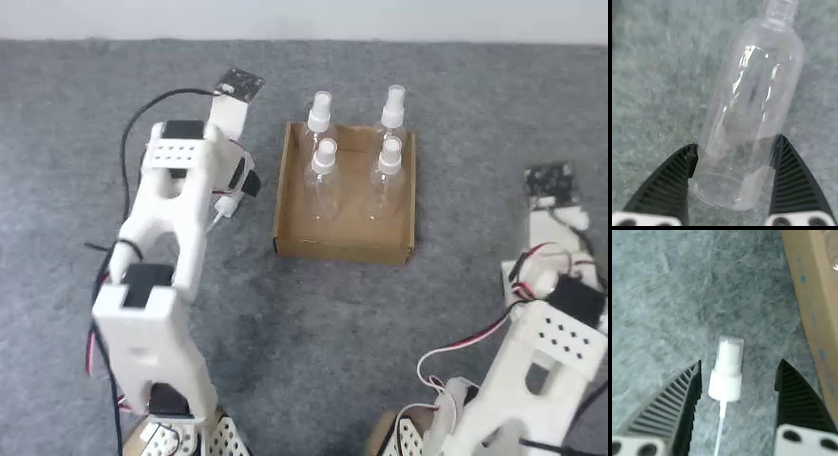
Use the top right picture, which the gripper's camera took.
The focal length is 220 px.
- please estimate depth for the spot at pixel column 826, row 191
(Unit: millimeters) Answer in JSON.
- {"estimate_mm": 224}
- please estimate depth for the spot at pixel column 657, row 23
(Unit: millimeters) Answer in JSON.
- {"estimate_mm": 207}
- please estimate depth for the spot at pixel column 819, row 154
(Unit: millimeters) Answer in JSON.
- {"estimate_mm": 224}
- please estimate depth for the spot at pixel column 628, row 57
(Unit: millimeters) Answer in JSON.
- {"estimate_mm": 201}
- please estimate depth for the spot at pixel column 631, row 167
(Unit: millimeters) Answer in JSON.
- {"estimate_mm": 197}
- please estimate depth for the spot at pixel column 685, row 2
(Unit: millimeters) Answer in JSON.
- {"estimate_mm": 213}
